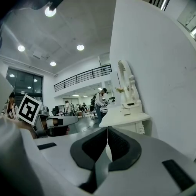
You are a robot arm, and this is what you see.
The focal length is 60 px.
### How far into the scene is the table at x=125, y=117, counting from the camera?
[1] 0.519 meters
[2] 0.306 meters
[1]

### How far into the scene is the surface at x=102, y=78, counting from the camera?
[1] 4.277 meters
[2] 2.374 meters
[1]

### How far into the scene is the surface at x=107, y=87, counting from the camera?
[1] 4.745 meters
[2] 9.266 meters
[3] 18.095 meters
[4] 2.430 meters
[1]

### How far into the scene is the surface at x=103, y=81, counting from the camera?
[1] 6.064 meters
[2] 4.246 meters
[2]

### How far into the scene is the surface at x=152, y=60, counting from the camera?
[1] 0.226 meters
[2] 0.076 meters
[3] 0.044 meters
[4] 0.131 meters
[1]

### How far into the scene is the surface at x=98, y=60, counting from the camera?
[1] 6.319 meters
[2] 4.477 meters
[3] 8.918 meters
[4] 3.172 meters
[2]

